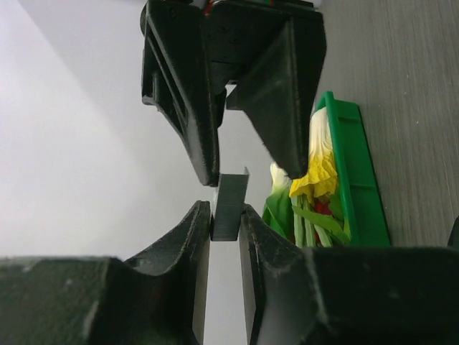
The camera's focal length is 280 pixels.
The side offset from the fingertips to the staples located at (230, 198) works out to 3 mm right.
